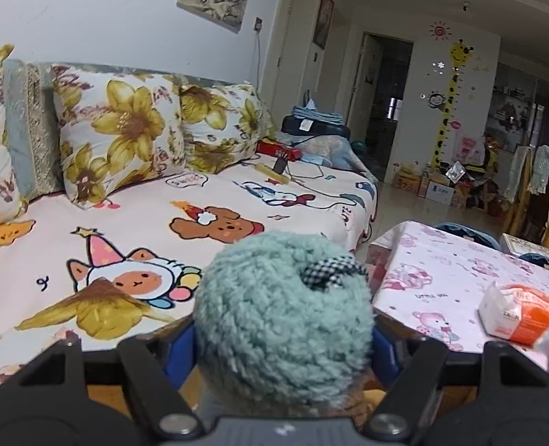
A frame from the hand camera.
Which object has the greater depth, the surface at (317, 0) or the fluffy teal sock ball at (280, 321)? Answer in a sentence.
Between the surface at (317, 0) and the fluffy teal sock ball at (280, 321), the one lying at greater depth is the surface at (317, 0).

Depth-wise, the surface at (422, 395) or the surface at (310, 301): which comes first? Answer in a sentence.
Of the surface at (422, 395) and the surface at (310, 301), nearest the camera position is the surface at (422, 395).

